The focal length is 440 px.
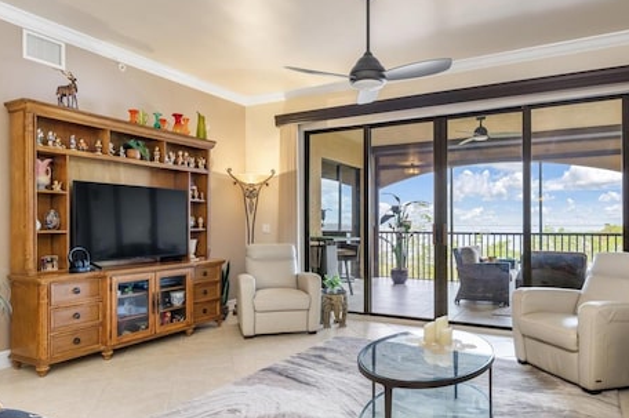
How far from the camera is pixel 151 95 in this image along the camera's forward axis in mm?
5010

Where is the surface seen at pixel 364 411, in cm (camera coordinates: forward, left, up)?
(245, -29, -115)

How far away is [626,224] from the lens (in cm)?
402

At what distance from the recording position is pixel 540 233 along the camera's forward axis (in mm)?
4441

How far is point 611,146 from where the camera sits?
4147 millimetres

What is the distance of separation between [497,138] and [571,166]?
798 millimetres

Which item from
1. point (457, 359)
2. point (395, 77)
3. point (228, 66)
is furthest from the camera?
point (228, 66)

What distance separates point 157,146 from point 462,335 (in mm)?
3611

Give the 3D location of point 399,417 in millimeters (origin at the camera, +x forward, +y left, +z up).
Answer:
(2342, -465, -1136)

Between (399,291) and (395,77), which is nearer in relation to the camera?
(395,77)

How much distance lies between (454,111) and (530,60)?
2.89ft

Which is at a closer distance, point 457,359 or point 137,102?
point 457,359

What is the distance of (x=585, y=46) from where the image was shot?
163 inches

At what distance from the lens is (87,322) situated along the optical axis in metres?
3.78

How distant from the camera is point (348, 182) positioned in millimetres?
5697

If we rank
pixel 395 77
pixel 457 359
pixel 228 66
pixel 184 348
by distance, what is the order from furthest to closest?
pixel 228 66 → pixel 184 348 → pixel 395 77 → pixel 457 359

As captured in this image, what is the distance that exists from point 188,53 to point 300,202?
7.08 feet

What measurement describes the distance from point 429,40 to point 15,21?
11.6 ft

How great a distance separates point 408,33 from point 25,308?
12.9 feet

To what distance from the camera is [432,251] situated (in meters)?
5.05

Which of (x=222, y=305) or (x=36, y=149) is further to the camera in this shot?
(x=222, y=305)

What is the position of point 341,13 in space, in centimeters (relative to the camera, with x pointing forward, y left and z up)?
(373, -23, 160)

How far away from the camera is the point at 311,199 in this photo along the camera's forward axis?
592cm
